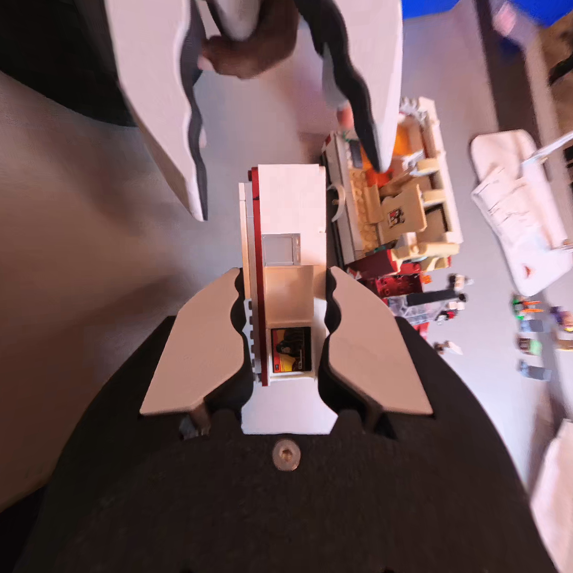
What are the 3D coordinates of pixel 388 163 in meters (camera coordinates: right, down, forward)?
(0.048, -0.057, 0.112)

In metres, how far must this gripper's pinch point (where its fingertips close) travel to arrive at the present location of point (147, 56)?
0.106

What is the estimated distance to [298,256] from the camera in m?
0.125

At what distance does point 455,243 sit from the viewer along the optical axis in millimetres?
166

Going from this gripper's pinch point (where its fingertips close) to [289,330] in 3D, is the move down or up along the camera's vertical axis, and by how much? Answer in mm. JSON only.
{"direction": "down", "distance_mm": 32}

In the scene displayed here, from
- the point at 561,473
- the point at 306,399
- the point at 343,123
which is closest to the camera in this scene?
the point at 343,123

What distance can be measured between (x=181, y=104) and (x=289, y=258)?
77 mm

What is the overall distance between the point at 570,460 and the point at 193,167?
47.2cm

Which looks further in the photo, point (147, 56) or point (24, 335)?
point (24, 335)

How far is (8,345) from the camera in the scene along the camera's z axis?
127 millimetres

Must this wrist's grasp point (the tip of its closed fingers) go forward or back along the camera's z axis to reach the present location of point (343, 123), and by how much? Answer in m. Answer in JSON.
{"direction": "forward", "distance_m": 0.023}

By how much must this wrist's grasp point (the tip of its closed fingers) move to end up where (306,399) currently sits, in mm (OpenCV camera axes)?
(16, 96, 43)

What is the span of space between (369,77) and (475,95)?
15.55 inches

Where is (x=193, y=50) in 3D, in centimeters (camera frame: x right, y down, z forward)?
(-3.7, -9.3, 9.5)

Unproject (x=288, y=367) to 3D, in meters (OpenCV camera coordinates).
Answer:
(0.001, 0.045, 0.134)

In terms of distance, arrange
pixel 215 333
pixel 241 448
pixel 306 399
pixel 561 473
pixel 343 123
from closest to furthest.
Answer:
pixel 241 448 < pixel 215 333 < pixel 343 123 < pixel 306 399 < pixel 561 473

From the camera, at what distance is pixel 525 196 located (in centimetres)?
33.7

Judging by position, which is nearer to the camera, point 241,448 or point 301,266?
point 241,448

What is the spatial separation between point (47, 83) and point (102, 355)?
16.3cm

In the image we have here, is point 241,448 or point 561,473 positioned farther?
point 561,473

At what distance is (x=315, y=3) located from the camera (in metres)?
0.089

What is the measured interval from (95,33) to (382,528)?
0.158m

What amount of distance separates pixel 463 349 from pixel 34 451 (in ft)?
1.167

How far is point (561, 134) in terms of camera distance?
2300 millimetres

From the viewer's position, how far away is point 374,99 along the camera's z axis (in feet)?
0.316

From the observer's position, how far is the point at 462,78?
1.101ft

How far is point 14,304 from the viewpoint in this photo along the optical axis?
0.130 m
